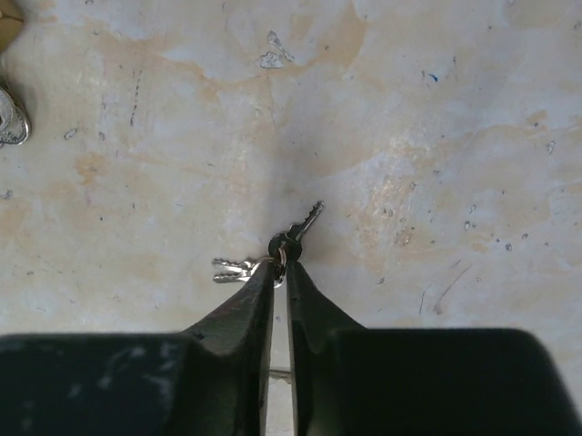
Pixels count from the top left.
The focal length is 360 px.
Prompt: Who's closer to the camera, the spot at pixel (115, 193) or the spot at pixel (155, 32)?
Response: the spot at pixel (155, 32)

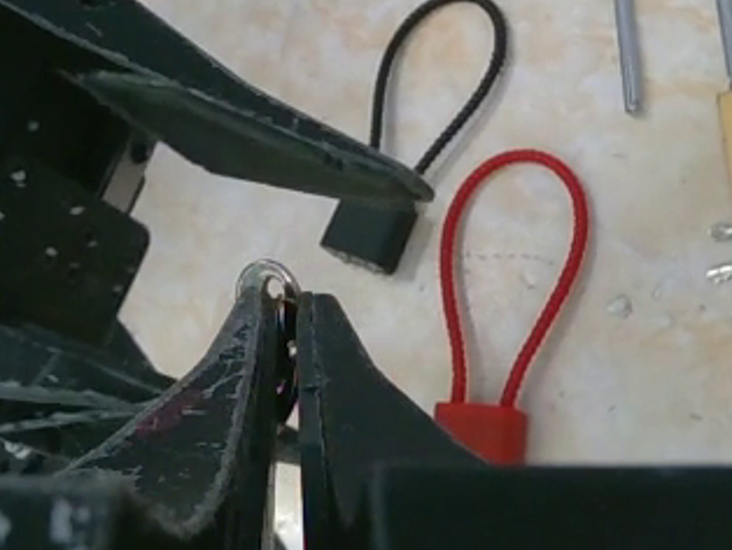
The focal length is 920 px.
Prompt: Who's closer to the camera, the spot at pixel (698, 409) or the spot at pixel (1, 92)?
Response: the spot at pixel (1, 92)

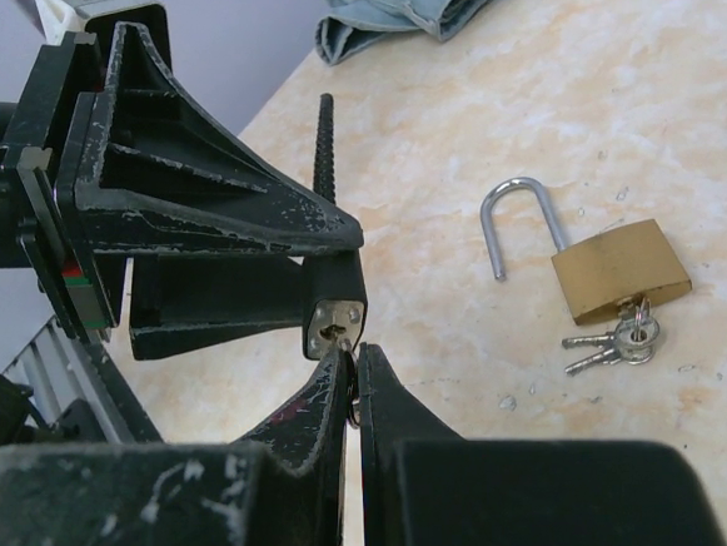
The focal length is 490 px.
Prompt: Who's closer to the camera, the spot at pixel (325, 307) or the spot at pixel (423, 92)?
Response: the spot at pixel (325, 307)

